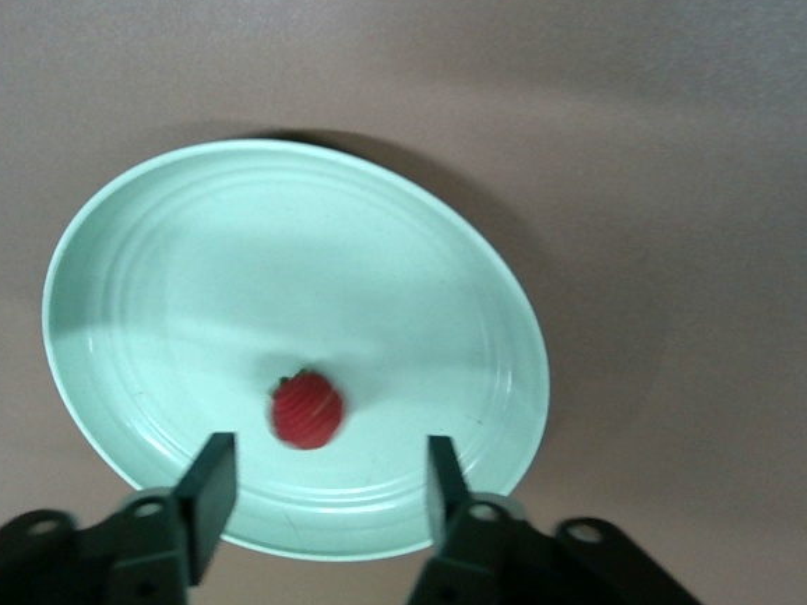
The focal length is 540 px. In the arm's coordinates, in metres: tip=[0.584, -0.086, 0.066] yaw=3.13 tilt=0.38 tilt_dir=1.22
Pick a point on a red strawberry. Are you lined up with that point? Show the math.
Red strawberry: at (309, 404)
Spot straight below the gripper: (360, 357)
Gap right in the image ≈ -0.021 m
Gap up in the image ≈ -0.017 m
Image right, in the arm's axes = (cos(yaw), sin(yaw)) = (cos(3.13), sin(3.13)) = (-1.000, 0.012)
Image up, in the arm's axes = (-sin(yaw), cos(yaw)) = (-0.012, -1.000)
Move = gap right * image right + gap up * image up = -0.021 * (-1.000, 0.012) + (-0.017) * (-0.012, -1.000) = (0.021, 0.017) m
Goal = tip + move = (0.584, -0.086) + (0.021, 0.017) = (0.605, -0.069) m
Distance to move = sqrt(0.021^2 + 0.017^2) = 0.027 m
Lined up (within 0.02 m)? 0.027 >= 0.02, so no
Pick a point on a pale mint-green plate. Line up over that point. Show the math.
Pale mint-green plate: at (231, 264)
Spot straight below the gripper: (360, 357)
Gap right in the image ≈ -0.050 m
Gap up in the image ≈ 0.039 m
Image right, in the arm's axes = (cos(yaw), sin(yaw)) = (cos(3.13), sin(3.13)) = (-1.000, 0.012)
Image up, in the arm's axes = (-sin(yaw), cos(yaw)) = (-0.012, -1.000)
Move = gap right * image right + gap up * image up = -0.050 * (-1.000, 0.012) + 0.039 * (-0.012, -1.000) = (0.050, -0.040) m
Goal = tip + move = (0.584, -0.086) + (0.050, -0.040) = (0.634, -0.126) m
Distance to move = sqrt(0.050^2 + (-0.040)^2) = 0.064 m
Lined up before moving (within 0.02 m)? 0.064 >= 0.02, so no
